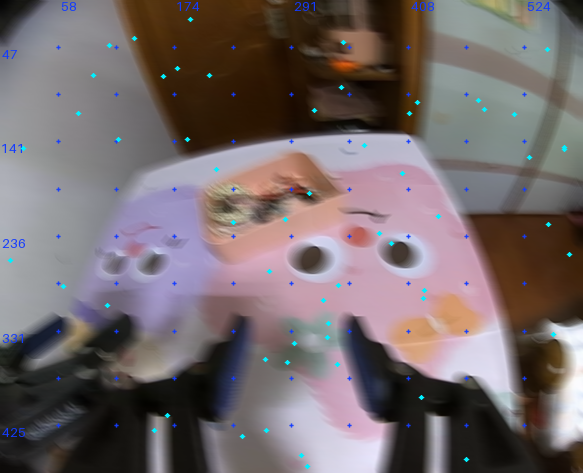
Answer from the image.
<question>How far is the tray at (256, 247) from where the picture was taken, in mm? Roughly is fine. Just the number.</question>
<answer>304</answer>
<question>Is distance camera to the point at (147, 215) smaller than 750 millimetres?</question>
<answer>yes</answer>
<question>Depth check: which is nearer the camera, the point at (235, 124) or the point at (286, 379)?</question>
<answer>point at (286, 379)</answer>
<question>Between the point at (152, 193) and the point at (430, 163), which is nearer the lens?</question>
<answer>point at (430, 163)</answer>
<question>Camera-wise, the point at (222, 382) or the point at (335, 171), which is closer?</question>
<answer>point at (222, 382)</answer>
